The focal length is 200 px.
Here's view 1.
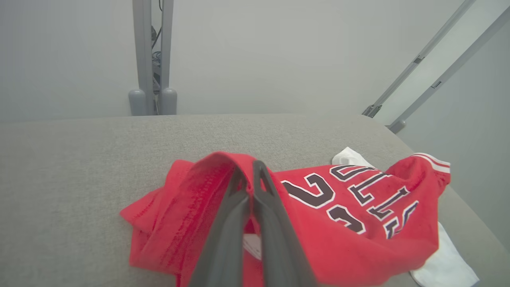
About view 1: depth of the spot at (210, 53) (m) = 0.491
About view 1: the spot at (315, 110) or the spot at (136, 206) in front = spot at (136, 206)
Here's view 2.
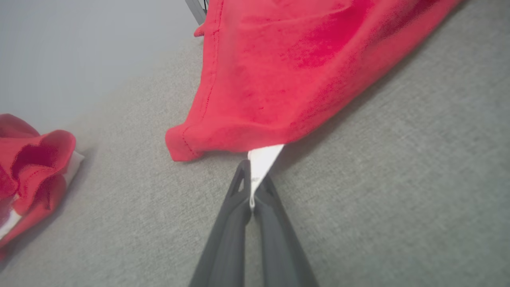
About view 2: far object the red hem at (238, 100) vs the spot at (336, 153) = red hem at (238, 100)
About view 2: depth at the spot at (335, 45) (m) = 0.121
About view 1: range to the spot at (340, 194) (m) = 0.232
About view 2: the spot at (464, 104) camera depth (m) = 0.091
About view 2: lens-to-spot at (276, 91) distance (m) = 0.122
